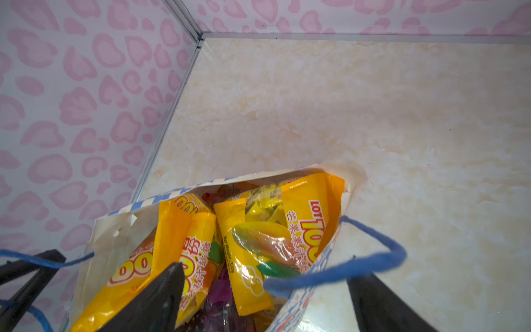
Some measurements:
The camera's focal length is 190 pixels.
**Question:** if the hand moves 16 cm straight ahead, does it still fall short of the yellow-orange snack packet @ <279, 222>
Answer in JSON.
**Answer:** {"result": false}

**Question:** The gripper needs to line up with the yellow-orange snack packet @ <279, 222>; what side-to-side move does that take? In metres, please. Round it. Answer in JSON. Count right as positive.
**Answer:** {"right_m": 0.02}

